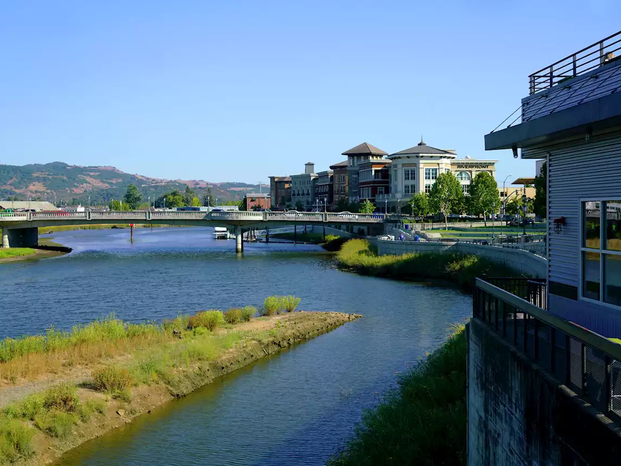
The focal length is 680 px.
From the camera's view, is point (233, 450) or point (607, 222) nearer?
point (607, 222)

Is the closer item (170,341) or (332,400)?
(332,400)

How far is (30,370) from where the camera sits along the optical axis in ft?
70.0

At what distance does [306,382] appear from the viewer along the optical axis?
23.4 m

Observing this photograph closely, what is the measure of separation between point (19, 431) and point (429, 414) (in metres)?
9.72

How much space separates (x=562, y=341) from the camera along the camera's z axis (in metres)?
10.1

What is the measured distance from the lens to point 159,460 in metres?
17.2

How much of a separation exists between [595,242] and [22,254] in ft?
254

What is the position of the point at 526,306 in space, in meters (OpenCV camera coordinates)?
(3.05, 1.04, 9.52)

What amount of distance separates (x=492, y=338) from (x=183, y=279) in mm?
45679

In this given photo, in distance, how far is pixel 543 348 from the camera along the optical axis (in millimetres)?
9559

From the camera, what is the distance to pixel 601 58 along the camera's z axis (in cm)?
1352

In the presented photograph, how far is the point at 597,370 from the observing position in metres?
7.28

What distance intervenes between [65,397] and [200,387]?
5352mm

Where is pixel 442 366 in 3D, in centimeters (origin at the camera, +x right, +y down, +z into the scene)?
(380, 385, 1947)

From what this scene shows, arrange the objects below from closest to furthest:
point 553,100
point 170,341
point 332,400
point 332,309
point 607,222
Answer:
point 607,222, point 553,100, point 332,400, point 170,341, point 332,309

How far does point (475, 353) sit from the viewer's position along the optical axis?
12.4 metres

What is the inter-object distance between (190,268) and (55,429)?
155 feet

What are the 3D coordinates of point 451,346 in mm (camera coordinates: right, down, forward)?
(4347, 3506, 20887)

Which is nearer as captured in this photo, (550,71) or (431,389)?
(550,71)

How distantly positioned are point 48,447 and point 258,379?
27.6 feet

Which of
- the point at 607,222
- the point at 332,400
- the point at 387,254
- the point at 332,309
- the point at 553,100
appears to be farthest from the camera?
the point at 387,254

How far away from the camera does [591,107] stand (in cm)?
1070
